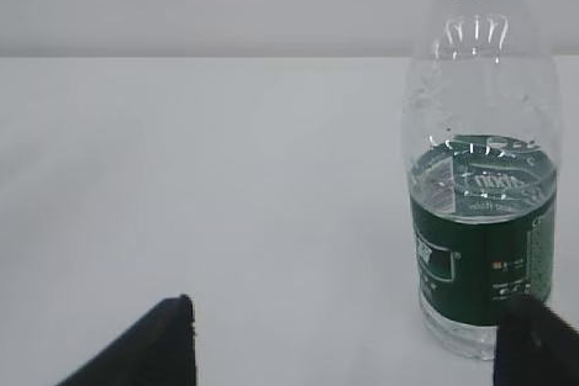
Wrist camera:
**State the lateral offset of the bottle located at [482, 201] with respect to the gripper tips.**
Maybe 5.2 centimeters right.

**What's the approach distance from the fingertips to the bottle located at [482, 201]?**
I'd say 9.4 centimeters.

